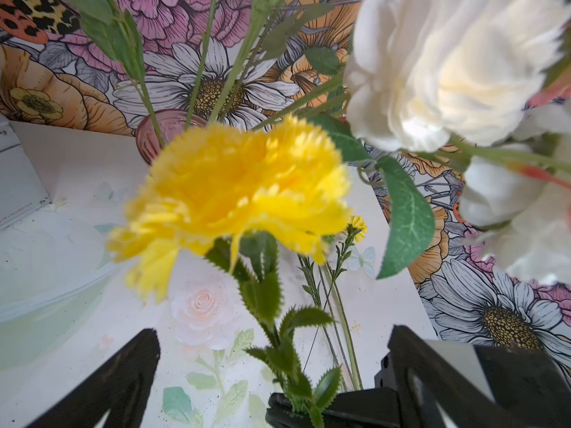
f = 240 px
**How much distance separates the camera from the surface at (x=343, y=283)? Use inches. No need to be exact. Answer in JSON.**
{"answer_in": 22}

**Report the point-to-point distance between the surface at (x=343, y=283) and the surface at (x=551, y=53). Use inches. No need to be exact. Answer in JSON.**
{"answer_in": 21}

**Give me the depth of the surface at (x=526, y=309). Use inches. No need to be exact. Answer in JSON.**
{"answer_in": 21}

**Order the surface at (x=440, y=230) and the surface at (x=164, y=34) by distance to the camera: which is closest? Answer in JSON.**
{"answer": "surface at (x=164, y=34)"}

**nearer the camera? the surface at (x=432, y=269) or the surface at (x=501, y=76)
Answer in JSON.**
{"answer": "surface at (x=501, y=76)"}

